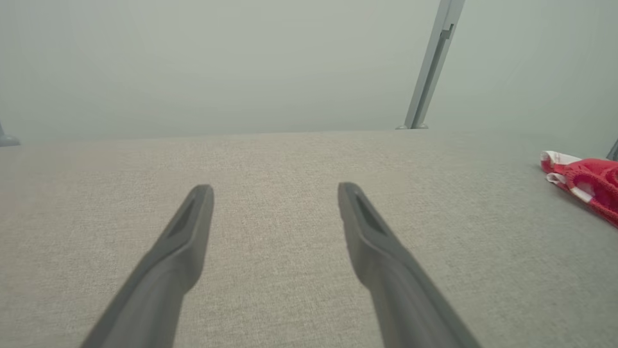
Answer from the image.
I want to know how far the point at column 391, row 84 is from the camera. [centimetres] 77.0 centimetres
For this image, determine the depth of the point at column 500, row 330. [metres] 0.228 metres
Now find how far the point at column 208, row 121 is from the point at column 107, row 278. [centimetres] 50.2 centimetres
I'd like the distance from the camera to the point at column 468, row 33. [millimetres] 770 millimetres
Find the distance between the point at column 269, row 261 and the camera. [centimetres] 24.1 centimetres
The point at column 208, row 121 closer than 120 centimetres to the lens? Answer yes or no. yes
